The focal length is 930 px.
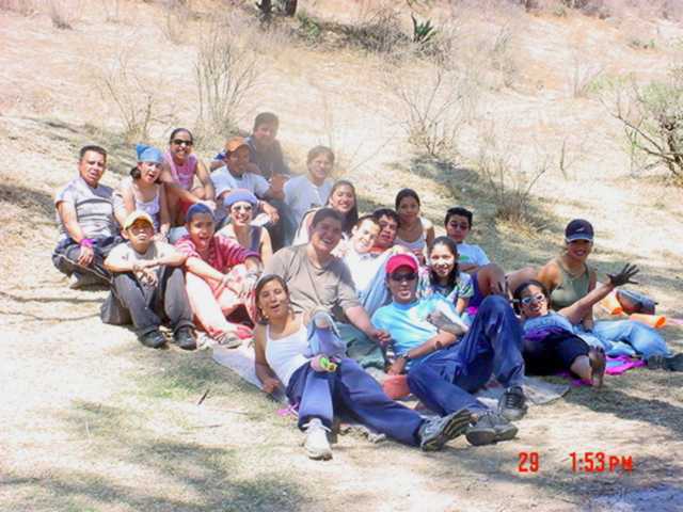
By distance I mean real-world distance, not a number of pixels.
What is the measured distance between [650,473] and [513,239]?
5.30 metres

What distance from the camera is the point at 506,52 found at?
16156mm

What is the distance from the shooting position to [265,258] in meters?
5.82

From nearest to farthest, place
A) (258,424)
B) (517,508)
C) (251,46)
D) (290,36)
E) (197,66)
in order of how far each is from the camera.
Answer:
1. (517,508)
2. (258,424)
3. (197,66)
4. (251,46)
5. (290,36)

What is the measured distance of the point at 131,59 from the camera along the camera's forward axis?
38.9 feet

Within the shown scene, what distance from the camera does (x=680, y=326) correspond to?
6352 millimetres

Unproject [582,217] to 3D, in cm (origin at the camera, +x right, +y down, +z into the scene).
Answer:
(248, -40, 956)

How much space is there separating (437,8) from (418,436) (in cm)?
1748

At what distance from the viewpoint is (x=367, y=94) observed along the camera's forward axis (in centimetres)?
1284

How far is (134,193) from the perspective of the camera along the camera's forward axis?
6020 millimetres

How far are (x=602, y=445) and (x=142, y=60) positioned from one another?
9.51m

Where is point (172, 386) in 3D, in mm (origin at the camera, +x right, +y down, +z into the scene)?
(-867, 670, 4762)

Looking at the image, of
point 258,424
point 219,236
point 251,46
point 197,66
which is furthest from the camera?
point 251,46

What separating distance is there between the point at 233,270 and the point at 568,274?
199 centimetres

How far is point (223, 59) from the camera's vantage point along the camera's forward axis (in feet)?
33.0

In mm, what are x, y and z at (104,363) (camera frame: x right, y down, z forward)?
(-1279, 578, 5000)

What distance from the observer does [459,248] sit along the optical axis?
5.98m

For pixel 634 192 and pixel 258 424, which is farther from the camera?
pixel 634 192

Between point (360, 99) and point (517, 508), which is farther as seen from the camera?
point (360, 99)

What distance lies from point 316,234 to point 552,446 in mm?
1774

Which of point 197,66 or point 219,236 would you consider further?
point 197,66

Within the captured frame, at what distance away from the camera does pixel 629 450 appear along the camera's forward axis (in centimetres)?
379

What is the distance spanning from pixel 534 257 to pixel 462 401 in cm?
415
